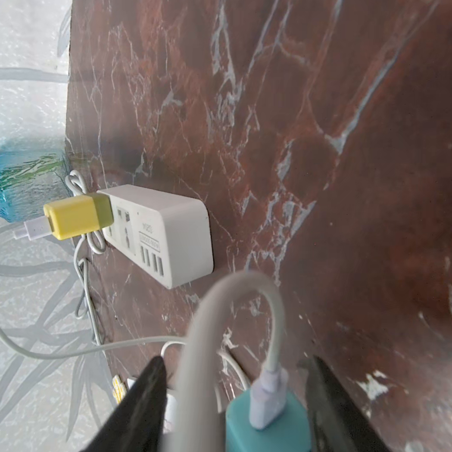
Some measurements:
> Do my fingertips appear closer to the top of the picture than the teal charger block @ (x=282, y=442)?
yes
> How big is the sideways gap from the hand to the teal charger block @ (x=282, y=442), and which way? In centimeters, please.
right: 1.5
